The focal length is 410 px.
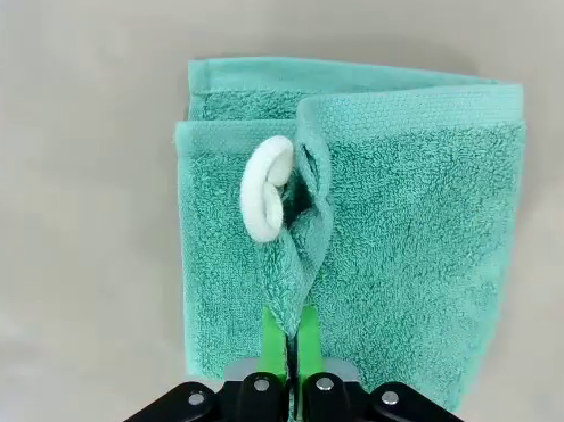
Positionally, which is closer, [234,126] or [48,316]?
[234,126]

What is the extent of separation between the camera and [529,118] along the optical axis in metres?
0.207

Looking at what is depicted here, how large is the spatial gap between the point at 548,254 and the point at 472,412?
0.134 metres

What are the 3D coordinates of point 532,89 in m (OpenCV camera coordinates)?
(0.146, -0.072, 0.203)

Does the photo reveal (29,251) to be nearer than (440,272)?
No

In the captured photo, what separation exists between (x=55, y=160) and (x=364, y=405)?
20.3 centimetres

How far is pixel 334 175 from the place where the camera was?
0.179 metres

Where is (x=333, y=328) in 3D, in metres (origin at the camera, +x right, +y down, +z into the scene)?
(0.026, 0.059, 0.199)

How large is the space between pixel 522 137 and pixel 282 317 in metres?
0.150

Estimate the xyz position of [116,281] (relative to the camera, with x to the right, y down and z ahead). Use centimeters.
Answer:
(-9.8, 4.2, 23.0)

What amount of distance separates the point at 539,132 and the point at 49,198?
0.958 feet

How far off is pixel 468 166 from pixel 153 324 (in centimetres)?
19.9

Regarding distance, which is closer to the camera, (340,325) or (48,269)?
(340,325)

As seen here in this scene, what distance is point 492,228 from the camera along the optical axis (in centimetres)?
19.2

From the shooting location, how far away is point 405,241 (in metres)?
0.189

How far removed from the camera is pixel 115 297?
233 millimetres

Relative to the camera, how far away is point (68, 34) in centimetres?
19.1

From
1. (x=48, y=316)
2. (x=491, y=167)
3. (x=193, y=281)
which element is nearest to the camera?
(x=491, y=167)

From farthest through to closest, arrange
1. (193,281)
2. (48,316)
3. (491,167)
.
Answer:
(48,316), (193,281), (491,167)

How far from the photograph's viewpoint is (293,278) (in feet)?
0.456

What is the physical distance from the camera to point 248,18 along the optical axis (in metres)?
0.193

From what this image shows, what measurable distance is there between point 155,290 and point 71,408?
0.448ft

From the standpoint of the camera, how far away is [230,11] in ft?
0.629
